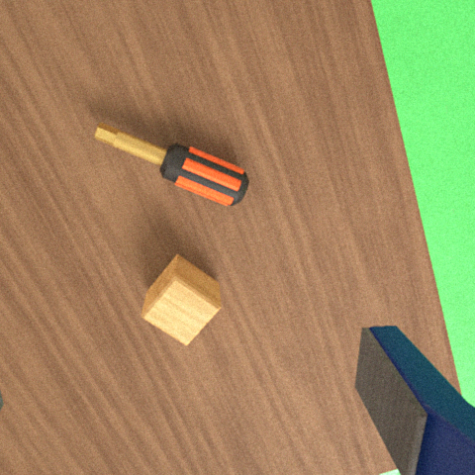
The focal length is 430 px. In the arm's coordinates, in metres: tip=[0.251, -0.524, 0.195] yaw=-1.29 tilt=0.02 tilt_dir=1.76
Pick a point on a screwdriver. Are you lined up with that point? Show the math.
Screwdriver: pixel (184, 165)
Going straight down, the gripper lands at: (191, 196)
Offset right in the picture ≈ -0.002 m
Offset up in the picture ≈ 0.021 m
Picture right, in the arm's axes = (cos(yaw), sin(yaw)) = (cos(-1.29), sin(-1.29)) = (0.277, -0.961)
Picture up, in the arm's axes = (-sin(yaw), cos(yaw)) = (0.961, 0.277)
Move = offset right × picture right + offset up × picture up = -0.002 × (0.277, -0.961) + 0.021 × (0.961, 0.277) = (0.020, 0.008) m
New position = tip + move = (0.251, -0.524) + (0.020, 0.008) = (0.271, -0.516) m
Length of the move = √(0.020² + 0.008²) = 0.022 m
Lined up (within 0.02 m)? 0.022 ≥ 0.02, so no
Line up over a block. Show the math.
Block: pixel (182, 300)
Going straight down, the gripper lands at: (191, 196)
Offset right in the picture ≈ -0.006 m
Offset up in the picture ≈ -0.047 m
Picture right, in the arm's axes = (cos(yaw), sin(yaw)) = (cos(-1.29), sin(-1.29)) = (0.277, -0.961)
Picture up, in the arm's axes = (-sin(yaw), cos(yaw)) = (0.961, 0.277)
Move = offset right × picture right + offset up × picture up = -0.006 × (0.277, -0.961) + (-0.047) × (0.961, 0.277) = (-0.047, -0.007) m
New position = tip + move = (0.251, -0.524) + (-0.047, -0.007) = (0.204, -0.531) m
Length of the move = √((-0.047)² + (-0.007)²) = 0.048 m
Lined up already (within 0.02 m)? 0.048 ≥ 0.02, so no
